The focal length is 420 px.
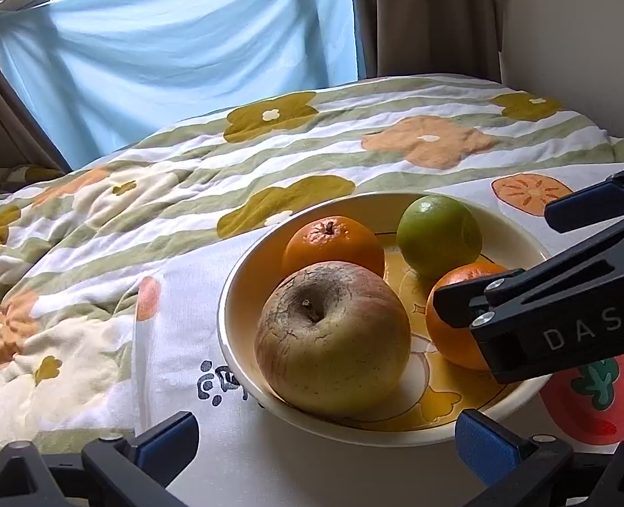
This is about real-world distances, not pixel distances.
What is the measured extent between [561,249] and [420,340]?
0.150m

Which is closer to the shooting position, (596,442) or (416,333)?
(596,442)

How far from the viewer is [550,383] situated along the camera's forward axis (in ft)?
0.639

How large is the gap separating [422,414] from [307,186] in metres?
0.618

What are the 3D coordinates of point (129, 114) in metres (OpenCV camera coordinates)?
(-0.674, -0.536, 1.404)

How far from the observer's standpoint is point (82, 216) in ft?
2.886

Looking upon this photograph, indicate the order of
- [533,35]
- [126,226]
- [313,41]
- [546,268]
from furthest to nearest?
1. [313,41]
2. [533,35]
3. [126,226]
4. [546,268]

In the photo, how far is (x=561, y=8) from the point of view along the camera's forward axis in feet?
3.186

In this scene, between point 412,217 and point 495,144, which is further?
point 495,144

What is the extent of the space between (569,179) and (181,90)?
1.390 metres

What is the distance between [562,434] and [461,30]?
62.31 inches

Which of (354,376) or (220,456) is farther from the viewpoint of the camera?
(220,456)

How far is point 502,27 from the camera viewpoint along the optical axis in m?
1.286

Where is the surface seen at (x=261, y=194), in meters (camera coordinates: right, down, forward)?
(-0.096, -0.114, 0.792)

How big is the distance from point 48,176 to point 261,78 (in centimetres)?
85.6

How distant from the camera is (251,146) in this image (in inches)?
39.68

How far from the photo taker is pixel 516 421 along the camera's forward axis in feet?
0.595

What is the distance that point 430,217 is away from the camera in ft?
0.796

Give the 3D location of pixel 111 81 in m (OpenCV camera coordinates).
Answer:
(-0.724, -0.654, 1.319)

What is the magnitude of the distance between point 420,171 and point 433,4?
37.76 inches

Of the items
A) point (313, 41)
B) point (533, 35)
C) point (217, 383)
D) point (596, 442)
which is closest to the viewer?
point (596, 442)

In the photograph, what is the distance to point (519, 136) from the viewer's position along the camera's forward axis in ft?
2.847

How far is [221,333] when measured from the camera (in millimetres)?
216
